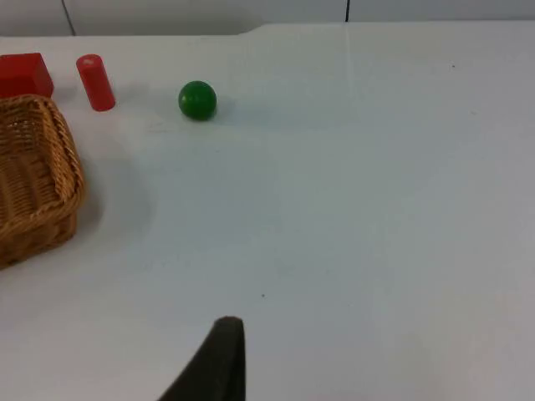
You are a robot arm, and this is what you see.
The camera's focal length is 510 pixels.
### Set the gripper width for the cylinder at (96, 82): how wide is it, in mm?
About 29 mm.

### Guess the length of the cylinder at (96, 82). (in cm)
I'd put the cylinder at (96, 82) at 6.7 cm.

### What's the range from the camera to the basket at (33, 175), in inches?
The camera is 20.2 in from the basket at (33, 175).

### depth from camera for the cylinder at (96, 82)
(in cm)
Around 59.0 cm.

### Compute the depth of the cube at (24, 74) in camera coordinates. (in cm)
Around 57.4 cm.

